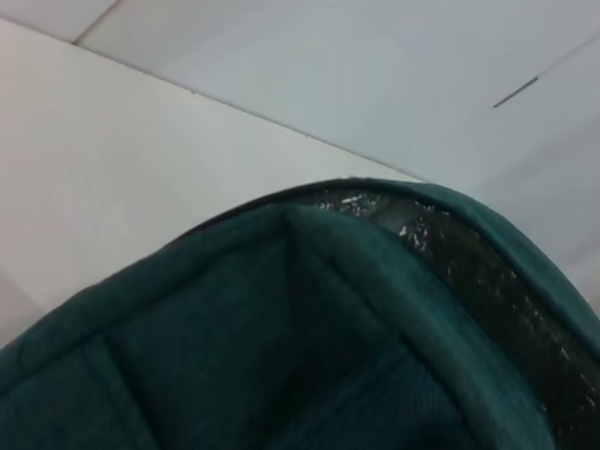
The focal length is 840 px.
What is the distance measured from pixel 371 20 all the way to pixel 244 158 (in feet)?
0.393

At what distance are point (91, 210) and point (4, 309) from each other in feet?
0.274

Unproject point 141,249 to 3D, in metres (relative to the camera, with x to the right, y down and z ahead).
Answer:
(-0.077, 0.012, 0.410)

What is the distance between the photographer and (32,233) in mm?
356

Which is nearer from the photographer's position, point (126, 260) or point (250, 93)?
point (126, 260)

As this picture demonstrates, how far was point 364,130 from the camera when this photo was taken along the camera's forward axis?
66.5 cm

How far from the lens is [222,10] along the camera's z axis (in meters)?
0.473

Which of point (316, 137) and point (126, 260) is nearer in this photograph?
point (126, 260)

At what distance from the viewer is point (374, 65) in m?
0.583

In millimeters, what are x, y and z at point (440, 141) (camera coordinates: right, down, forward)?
(124, -74, 737)

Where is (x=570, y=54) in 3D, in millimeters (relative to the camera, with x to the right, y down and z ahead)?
(218, -138, 677)

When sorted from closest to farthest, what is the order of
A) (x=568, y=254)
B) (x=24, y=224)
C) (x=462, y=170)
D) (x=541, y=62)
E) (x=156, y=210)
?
1. (x=24, y=224)
2. (x=156, y=210)
3. (x=541, y=62)
4. (x=462, y=170)
5. (x=568, y=254)

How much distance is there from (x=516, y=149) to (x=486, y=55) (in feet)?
0.683

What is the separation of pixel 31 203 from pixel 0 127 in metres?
0.039

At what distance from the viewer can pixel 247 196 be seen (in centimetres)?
52.4

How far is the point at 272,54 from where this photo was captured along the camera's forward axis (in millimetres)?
528

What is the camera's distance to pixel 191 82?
52.3 cm

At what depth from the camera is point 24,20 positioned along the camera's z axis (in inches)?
16.75

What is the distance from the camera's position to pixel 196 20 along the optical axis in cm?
47.4

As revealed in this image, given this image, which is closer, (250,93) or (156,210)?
(156,210)

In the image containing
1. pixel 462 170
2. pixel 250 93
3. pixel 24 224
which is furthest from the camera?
pixel 462 170

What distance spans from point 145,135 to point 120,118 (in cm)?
1.8

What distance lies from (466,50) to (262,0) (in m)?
0.195
